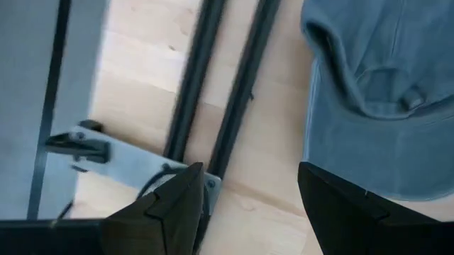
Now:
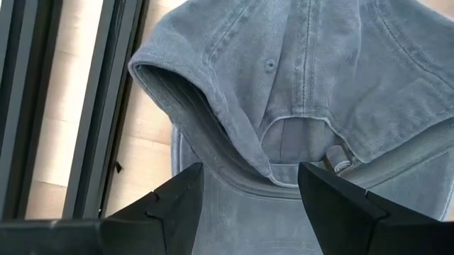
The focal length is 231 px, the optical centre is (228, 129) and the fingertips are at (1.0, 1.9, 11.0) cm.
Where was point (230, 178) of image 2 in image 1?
[336, 104]
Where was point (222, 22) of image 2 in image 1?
out of view
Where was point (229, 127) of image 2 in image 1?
[343, 66]
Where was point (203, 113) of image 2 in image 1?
[328, 54]
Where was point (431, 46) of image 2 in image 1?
out of view
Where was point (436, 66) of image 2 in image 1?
out of view
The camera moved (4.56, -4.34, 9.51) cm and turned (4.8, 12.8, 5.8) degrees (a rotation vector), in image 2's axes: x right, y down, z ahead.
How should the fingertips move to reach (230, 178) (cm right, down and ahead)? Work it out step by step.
Match in image 1: (336, 104)
Lens distortion: small
Corrected for the turn = (336, 104) rotated by (-4.8, -12.8, -5.8) degrees = (276, 117)
Parallax in y = 117 − 178 = -61 px
Pixels from centre = 117 − 129 = -12 px
Depth = (focal length × move down − pixels from centre × move ahead) ÷ parallax = (231 × (-4.34) − (-12) × 9.51) ÷ (-61) = (-1002.54 − (-114.12)) ÷ (-61) = -888.42 ÷ (-61) = 14.6 cm
Right of the camera = (x − centre x) × depth ÷ focal length = (230 − 228) × 14.6 ÷ 231 = 0.1 cm
Down from the camera = (y − centre y) × depth ÷ focal length = (178 − 129) × 14.6 ÷ 231 = 3.1 cm
Offset = (right, down, depth) − fingertips = (0.1, 3.1, 14.6) − (1.0, 1.9, 11.0) = (-0.9, 1.2, 3.6) cm
Would the fingertips close on that exact spot? no
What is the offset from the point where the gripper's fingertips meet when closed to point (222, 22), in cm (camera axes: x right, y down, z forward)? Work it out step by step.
Match in image 1: out of view, so can't triangulate
Depth by eye ≈ 13.9 cm
Right of the camera = (x − centre x) × depth ÷ focal length = (222 − 228) × 13.9 ÷ 231 = -0.4 cm
Down from the camera = (y − centre y) × depth ÷ focal length = (22 − 129) × 13.9 ÷ 231 = -6.4 cm
Offset = (right, down, depth) − fingertips = (-0.4, -6.4, 13.9) − (1.0, 1.9, 11.0) = (-1.4, -8.3, 2.9) cm
Would the fingertips close on that exact spot? no
